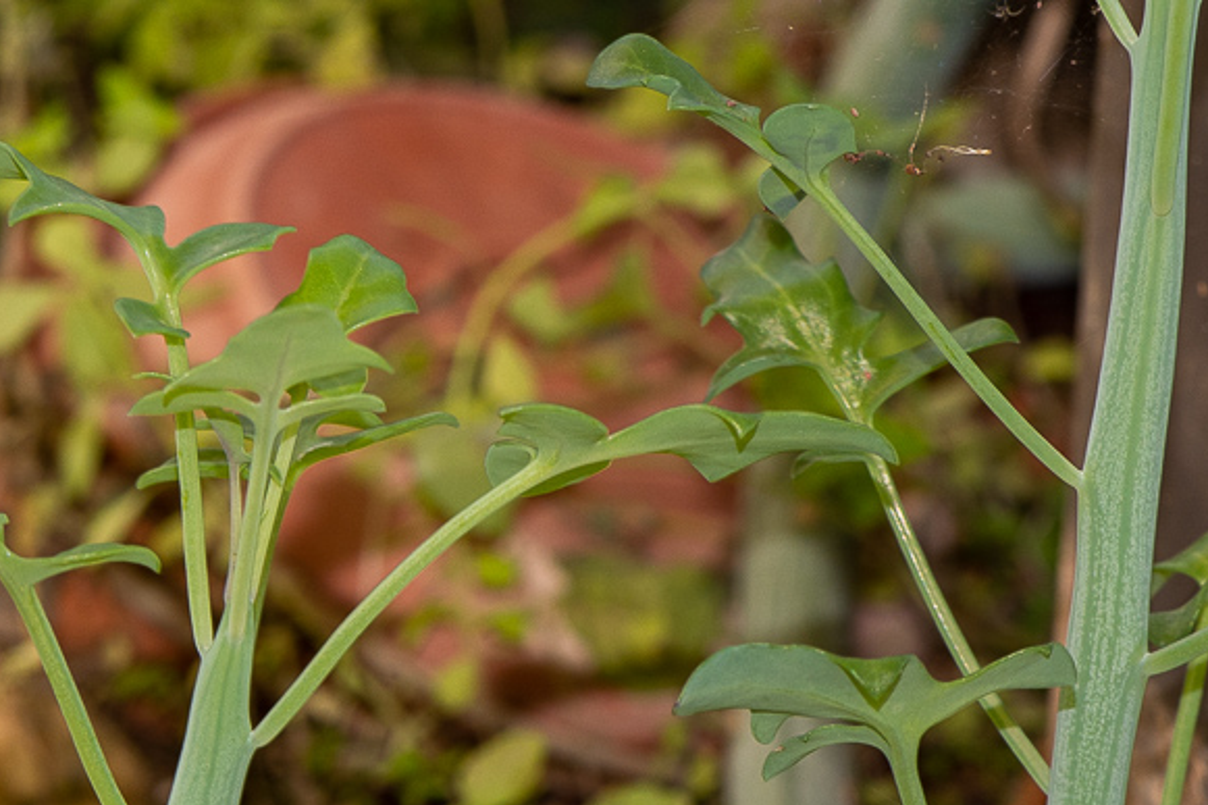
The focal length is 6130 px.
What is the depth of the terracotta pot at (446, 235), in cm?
154.2
